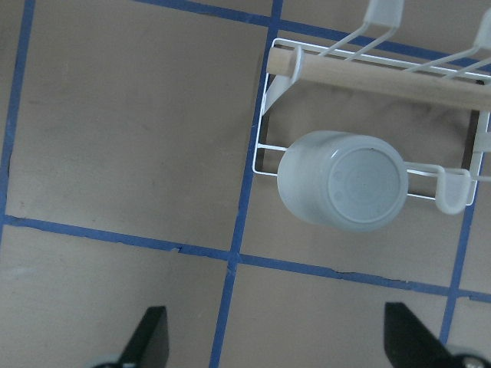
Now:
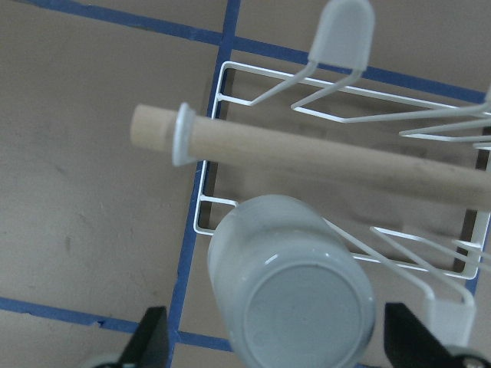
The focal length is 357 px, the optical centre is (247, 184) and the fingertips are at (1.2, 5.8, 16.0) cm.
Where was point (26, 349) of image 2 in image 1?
[119, 271]
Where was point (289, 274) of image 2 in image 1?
[355, 155]
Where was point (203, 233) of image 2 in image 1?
[260, 173]
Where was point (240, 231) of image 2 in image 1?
[312, 144]
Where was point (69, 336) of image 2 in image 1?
[153, 260]
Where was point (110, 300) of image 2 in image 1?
[186, 230]
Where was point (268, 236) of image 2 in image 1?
[336, 137]
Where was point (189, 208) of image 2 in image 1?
[246, 155]
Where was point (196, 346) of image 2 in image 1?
[253, 265]
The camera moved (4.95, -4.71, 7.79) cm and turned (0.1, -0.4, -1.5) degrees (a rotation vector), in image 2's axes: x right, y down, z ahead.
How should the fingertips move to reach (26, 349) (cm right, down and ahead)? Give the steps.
In image 1: (119, 271)
Lens distortion: small
Without the rotation = (119, 271) rotated by (-0.1, 0.4, 1.5) degrees = (120, 268)
Parallax in x = 120 - 26 = 94 px
Pixels from centre = 120 - 247 = -127 px
Depth = (focal length * move right - pixels from centre * move ahead) / parallax = (357 * 4.95 - (-127) * 7.79) / 94 = (1767.15 - (-989.33)) / 94 = 2756.48 / 94 = 29.3 cm
Right of the camera: about -18.2 cm
Down from the camera: about 13.8 cm
Offset = (right, down, depth) - fingertips = (-18.2, 13.8, 29.3) - (1.2, 5.8, 16.0) = (-19.4, 8.0, 13.3) cm
If I closed now, would that point be between the fingertips? no
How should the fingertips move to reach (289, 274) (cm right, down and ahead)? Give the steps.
In image 1: (355, 155)
Lens distortion: small
Without the rotation = (355, 155) rotated by (-0.1, 0.4, 1.5) degrees = (358, 158)
Parallax in y = 158 - 274 = -116 px
Pixels from centre = 158 - 184 = -26 px
Depth = (focal length * move down - pixels from centre * move ahead) / parallax = (357 * (-4.71) - (-26) * 7.79) / (-116) = (-1681.47 - (-202.54)) / (-116) = -1478.93 / (-116) = 12.7 cm
Right of the camera = (x - centre x) * depth / focal length = (289 - 247) * 12.7 / 357 = 1.5 cm
Down from the camera = (y - centre y) * depth / focal length = (274 - 184) * 12.7 / 357 = 3.2 cm
Offset = (right, down, depth) - fingertips = (1.5, 3.2, 12.7) - (1.2, 5.8, 16.0) = (0.3, -2.6, -3.3) cm
If I closed now, would that point be between the fingertips? no
